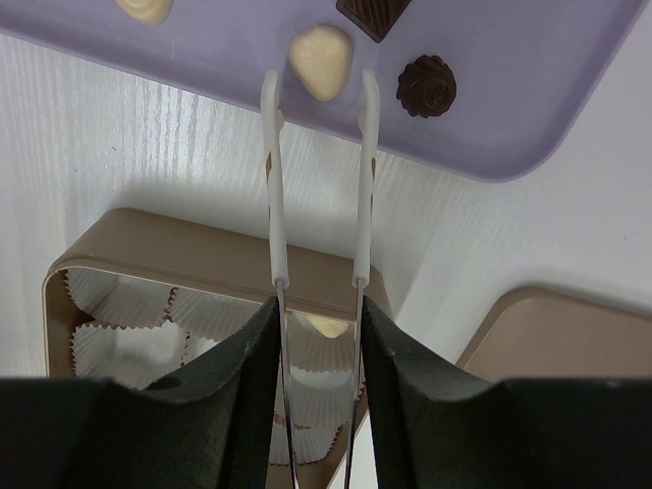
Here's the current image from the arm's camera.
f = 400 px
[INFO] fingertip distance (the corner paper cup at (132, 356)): 0.198 metres
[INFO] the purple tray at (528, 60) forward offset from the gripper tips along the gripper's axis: 0.118 metres
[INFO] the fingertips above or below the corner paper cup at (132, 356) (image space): above
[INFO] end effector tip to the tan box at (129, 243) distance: 0.113 metres
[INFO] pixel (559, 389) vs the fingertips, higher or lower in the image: lower
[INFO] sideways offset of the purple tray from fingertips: 0.105 metres right
